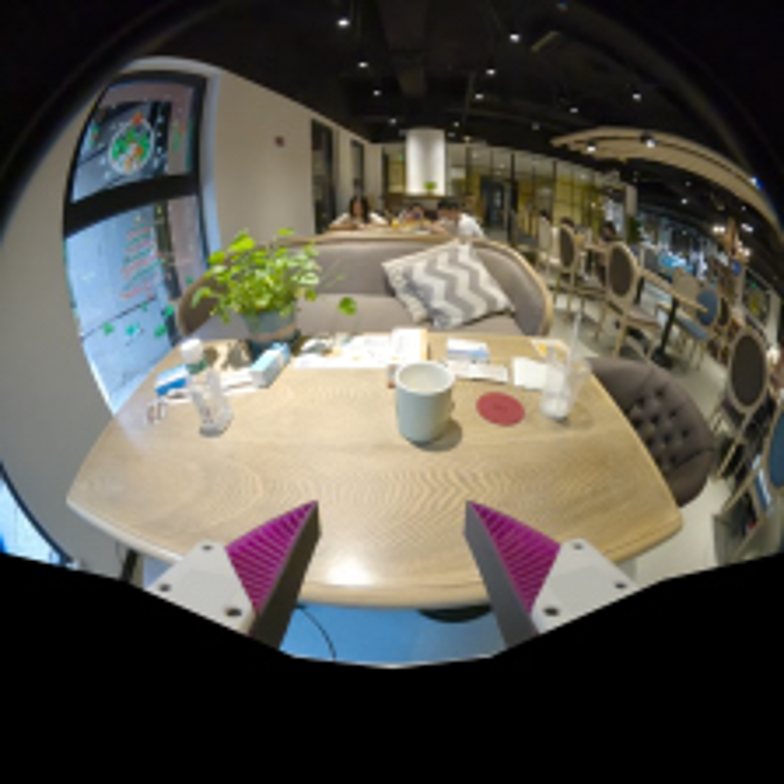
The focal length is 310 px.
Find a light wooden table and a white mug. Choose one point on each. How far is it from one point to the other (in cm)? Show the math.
Light wooden table: pixel (334, 474), depth ≈ 41.4 cm
White mug: pixel (421, 400), depth ≈ 41.7 cm
Difference in the image plane ≈ 16.0 cm
Depth difference = 41.7 − 41.4 = 0.3 cm
Distance = √(difference in the image plane² + depth difference²) = √(16.0² + 0.3²) = 16.0 cm
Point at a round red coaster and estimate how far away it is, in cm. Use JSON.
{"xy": [502, 411], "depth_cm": 52.2}
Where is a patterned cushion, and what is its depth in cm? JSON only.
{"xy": [446, 285], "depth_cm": 130.3}
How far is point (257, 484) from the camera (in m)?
0.394
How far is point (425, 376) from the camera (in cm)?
47.7
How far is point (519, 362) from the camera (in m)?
0.649
